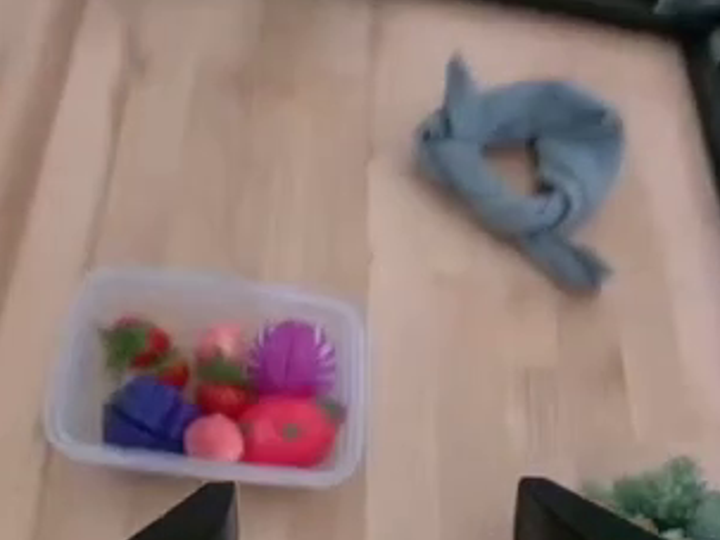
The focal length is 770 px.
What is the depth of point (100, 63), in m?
0.593
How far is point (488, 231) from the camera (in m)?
0.581
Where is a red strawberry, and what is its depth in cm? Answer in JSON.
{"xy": [136, 341], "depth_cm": 45.6}
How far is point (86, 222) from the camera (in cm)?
52.4
